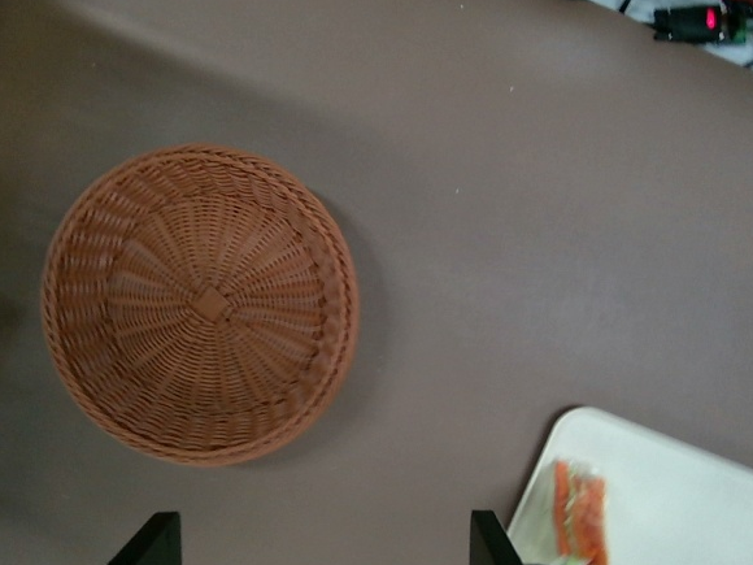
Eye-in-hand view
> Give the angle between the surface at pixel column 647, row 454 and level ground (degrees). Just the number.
0
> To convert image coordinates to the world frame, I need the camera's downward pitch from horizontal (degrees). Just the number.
87
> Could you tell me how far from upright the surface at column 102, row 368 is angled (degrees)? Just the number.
37
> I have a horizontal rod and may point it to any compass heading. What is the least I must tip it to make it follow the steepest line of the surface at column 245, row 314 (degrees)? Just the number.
3
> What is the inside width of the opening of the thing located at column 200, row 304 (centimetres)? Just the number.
27.2
